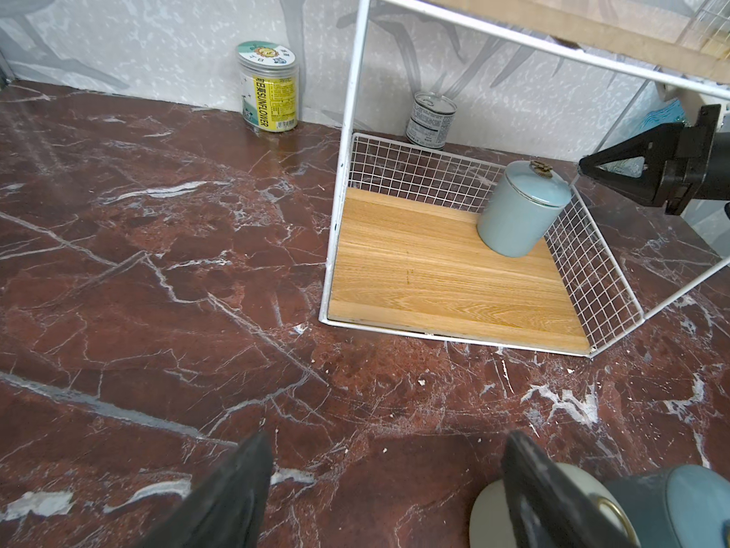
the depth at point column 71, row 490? 20.6cm
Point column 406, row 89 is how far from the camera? 52.4cm
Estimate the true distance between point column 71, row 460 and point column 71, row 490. 1.7cm
